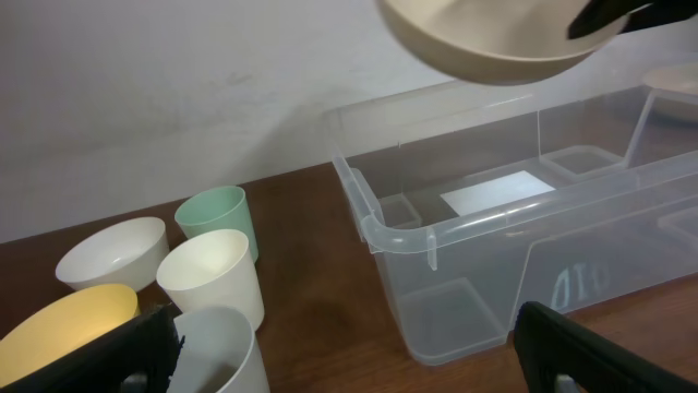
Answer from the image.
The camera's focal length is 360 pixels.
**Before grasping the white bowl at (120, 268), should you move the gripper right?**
No.

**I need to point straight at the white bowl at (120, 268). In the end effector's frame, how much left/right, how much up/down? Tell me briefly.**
You'd move 0.248 m left and 0.163 m down.

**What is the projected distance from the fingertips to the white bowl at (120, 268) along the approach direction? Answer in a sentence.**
The along-axis distance from the fingertips to the white bowl at (120, 268) works out to 0.234 m.

